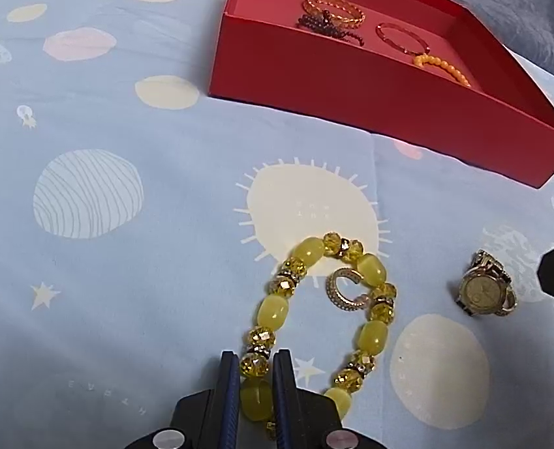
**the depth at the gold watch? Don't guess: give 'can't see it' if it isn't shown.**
Around 15.7 cm.

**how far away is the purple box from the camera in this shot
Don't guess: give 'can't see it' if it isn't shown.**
can't see it

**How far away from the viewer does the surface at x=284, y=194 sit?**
The surface at x=284, y=194 sits about 17.4 cm away.

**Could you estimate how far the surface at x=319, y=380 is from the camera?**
Close to 12.7 cm.

